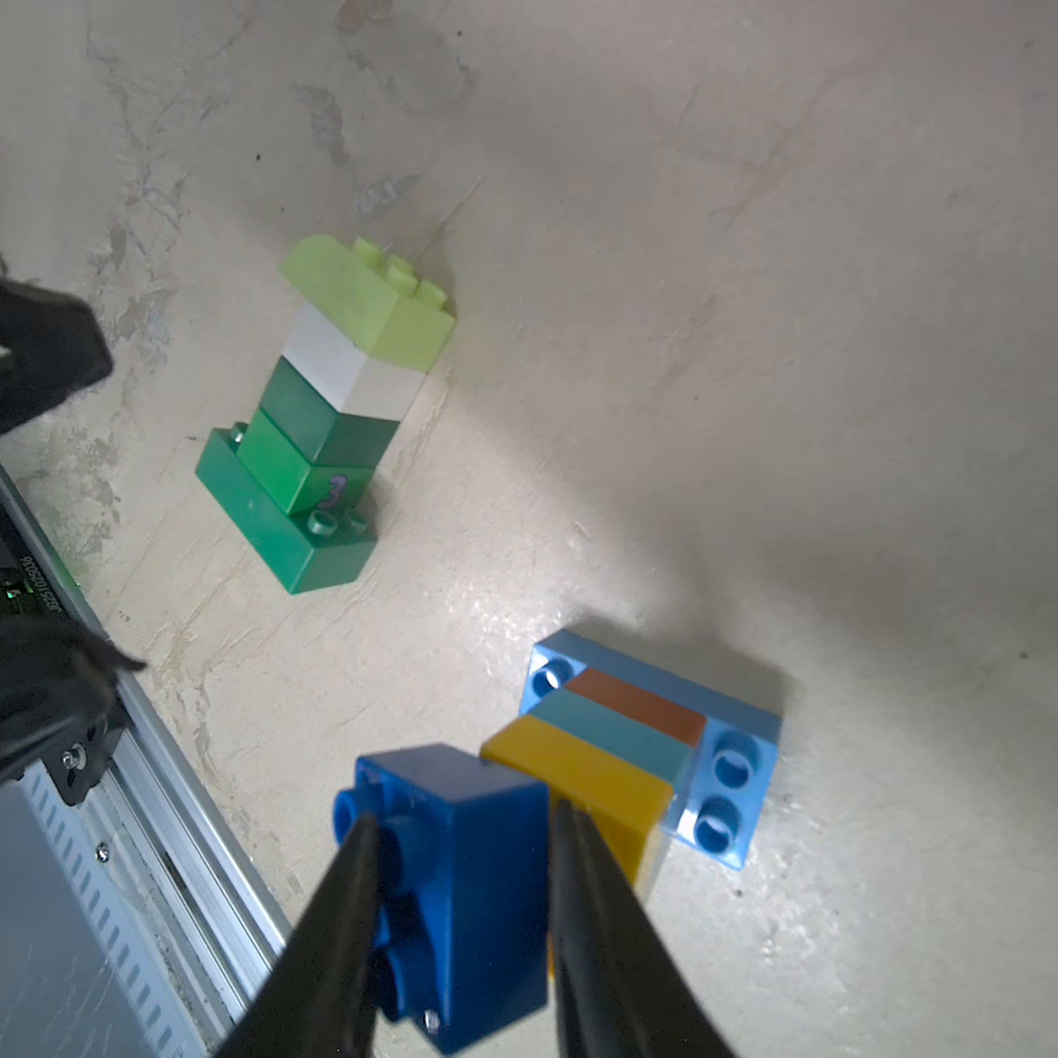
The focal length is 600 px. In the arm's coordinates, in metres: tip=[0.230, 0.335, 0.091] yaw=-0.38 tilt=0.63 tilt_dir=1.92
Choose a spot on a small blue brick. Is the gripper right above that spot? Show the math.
Small blue brick: pixel (461, 813)
Where the gripper would land: (476, 863)
Error right in the picture ≈ 0.005 m (measured parallel to the ground, though from here the point appears left of the landing spot)
Error up in the picture ≈ 0.015 m
Picture right, in the arm's axes = (cos(yaw), sin(yaw)) = (cos(-0.38), sin(-0.38)) = (0.929, -0.371)
Picture up, in the arm's axes = (-sin(yaw), cos(yaw)) = (0.371, 0.929)
Move = error right * picture right + error up * picture up = 0.005 * (0.929, -0.371) + 0.015 * (0.371, 0.929) = (0.010, 0.012) m
New position = tip + move = (0.230, 0.335) + (0.010, 0.012) = (0.240, 0.347) m
Length of the move = sqrt(0.010^2 + 0.012^2) = 0.016 m
Lined up (within 0.02 m)? 0.016 < 0.02, so yes
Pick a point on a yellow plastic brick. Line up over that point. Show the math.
Yellow plastic brick: pixel (361, 284)
Where the gripper would land: (476, 863)
Error right in the picture ≈ -0.066 m
Error up in the picture ≈ 0.116 m
Picture right, in the arm's axes = (cos(yaw), sin(yaw)) = (cos(-0.38), sin(-0.38)) = (0.929, -0.371)
Picture up, in the arm's axes = (-sin(yaw), cos(yaw)) = (0.371, 0.929)
Move = error right * picture right + error up * picture up = -0.066 * (0.929, -0.371) + 0.116 * (0.371, 0.929) = (-0.018, 0.132) m
New position = tip + move = (0.230, 0.335) + (-0.018, 0.132) = (0.212, 0.467) m
Length of the move = sqrt((-0.018)^2 + 0.132^2) = 0.133 m
Lined up already (within 0.02 m)? 0.133 >= 0.02, so no
